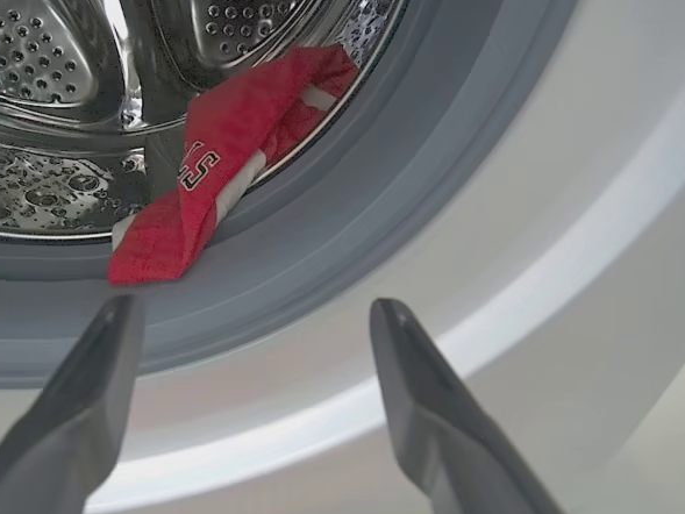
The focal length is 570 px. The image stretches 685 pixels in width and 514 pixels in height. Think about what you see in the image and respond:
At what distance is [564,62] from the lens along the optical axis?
0.187 metres

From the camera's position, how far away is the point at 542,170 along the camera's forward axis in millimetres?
217

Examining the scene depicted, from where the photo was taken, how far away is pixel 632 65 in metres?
0.195

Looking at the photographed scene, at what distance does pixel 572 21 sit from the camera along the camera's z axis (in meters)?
0.177
